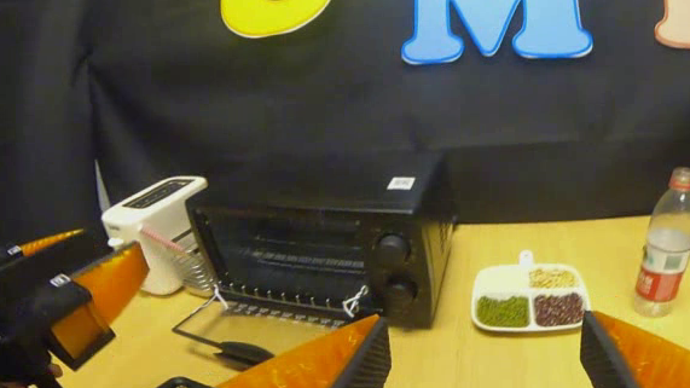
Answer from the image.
<question>How far is point <674, 135> from where the picture was taken?</question>
<answer>About 0.480 m</answer>
<question>please estimate depth for point <168, 111></question>
<answer>About 0.809 m</answer>
<question>What's the distance between point <583, 272> and point <276, 110>?</question>
<answer>About 0.612 m</answer>
<question>Compute the depth of point <276, 110> in camera coordinates.</question>
<answer>About 0.711 m</answer>
<question>How much is the distance from point <649, 271> to point <529, 314>?</question>
<answer>About 0.157 m</answer>
